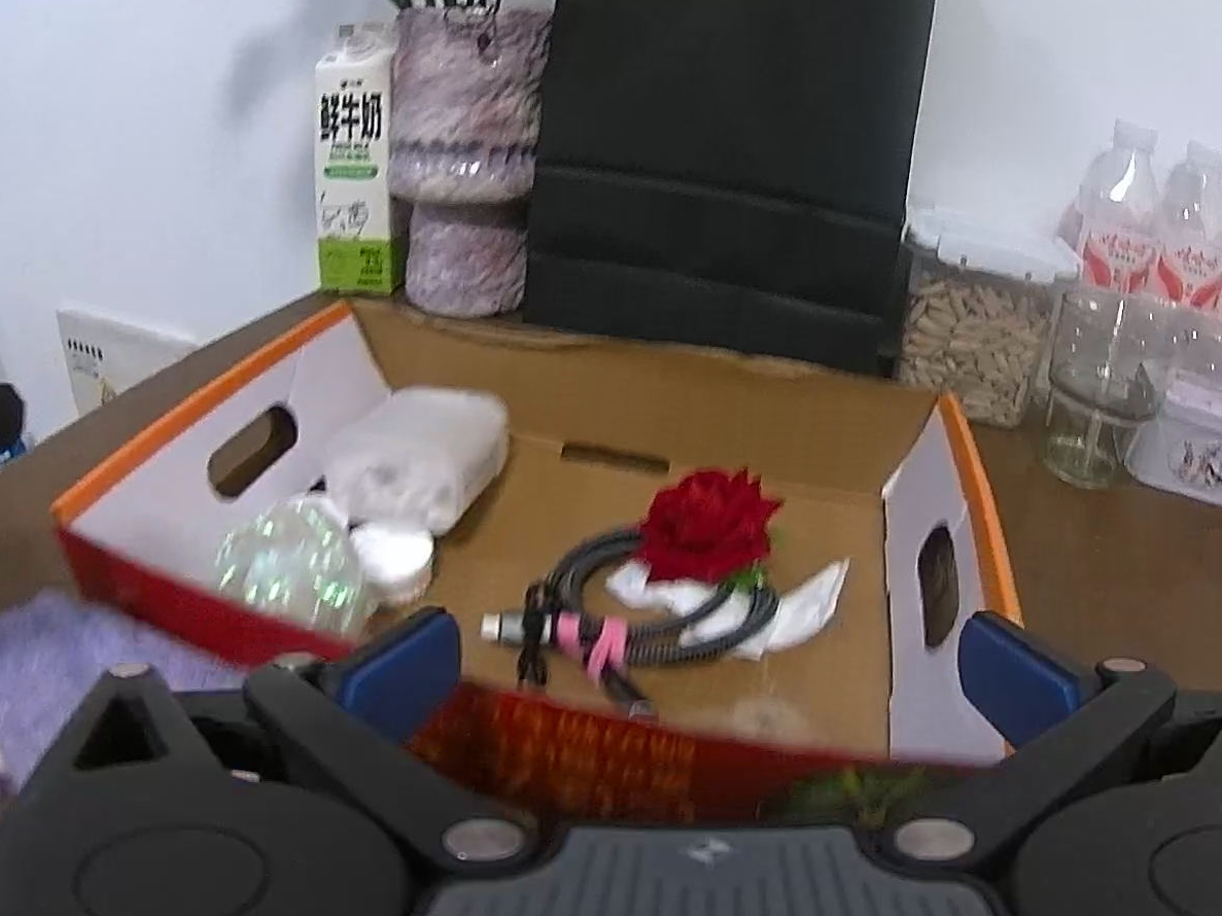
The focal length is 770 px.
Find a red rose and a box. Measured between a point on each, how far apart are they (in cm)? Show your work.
Red rose: pixel (707, 525), depth ≈ 29.8 cm
Box: pixel (873, 464), depth ≈ 39.3 cm
Offset across the image ≈ 8.8 cm
Depth offset = 39.3 − 29.8 = 9.5 cm
Distance = √(offset across the image² + depth offset²) = √(8.8² + 9.5²) = 12.9 cm
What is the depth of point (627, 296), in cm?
52.7
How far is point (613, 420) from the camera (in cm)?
40.4
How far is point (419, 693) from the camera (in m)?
0.111
